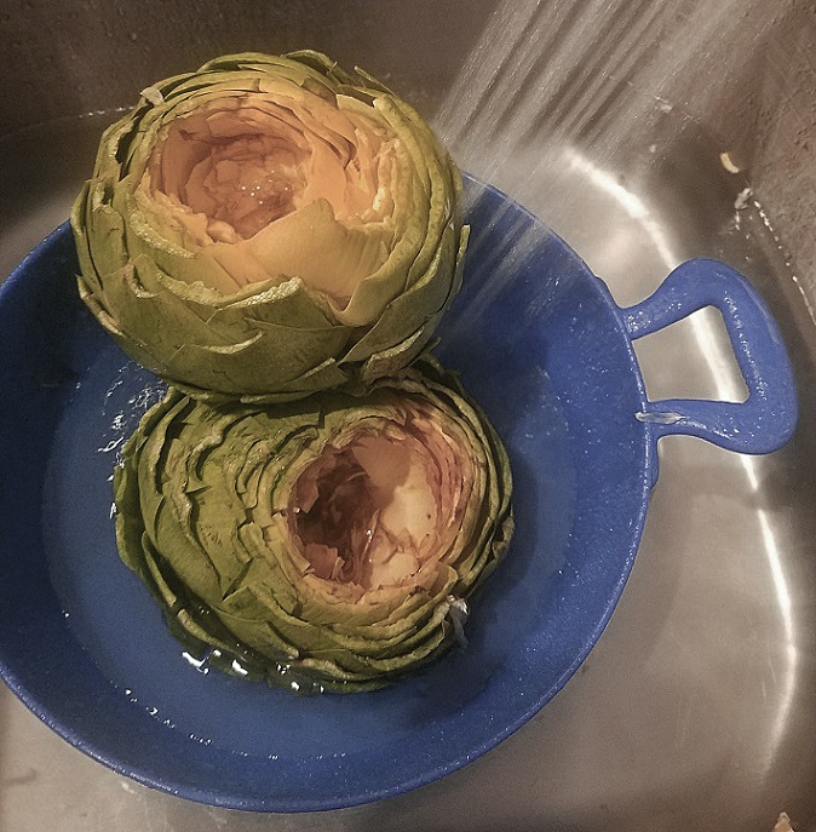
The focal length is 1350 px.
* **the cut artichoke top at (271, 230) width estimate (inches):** 3.8
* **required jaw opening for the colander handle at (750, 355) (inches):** 2.5
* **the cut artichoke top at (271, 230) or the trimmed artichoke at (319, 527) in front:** cut artichoke top
